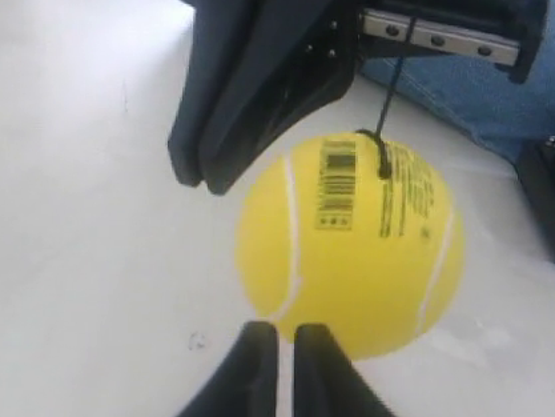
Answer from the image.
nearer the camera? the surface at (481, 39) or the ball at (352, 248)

It looks like the ball at (352, 248) is nearer.

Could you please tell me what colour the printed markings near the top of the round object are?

Black

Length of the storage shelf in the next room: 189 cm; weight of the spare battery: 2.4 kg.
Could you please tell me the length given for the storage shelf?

189 cm

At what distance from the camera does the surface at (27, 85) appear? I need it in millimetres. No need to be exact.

It's about 468 millimeters away.

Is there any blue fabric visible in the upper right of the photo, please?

Yes, some blue fabric is visible there.

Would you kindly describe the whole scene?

A yellow ball with white curved lines and dark printing hangs from a dark cord over a pale surface. Black gripper parts appear at the top and bottom of the view, including a piece with a metal strip. Some blue fabric can be seen in the upper right.

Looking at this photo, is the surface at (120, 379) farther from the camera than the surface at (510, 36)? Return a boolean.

true

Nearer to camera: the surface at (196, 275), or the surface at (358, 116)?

The surface at (196, 275) is nearer the lens.

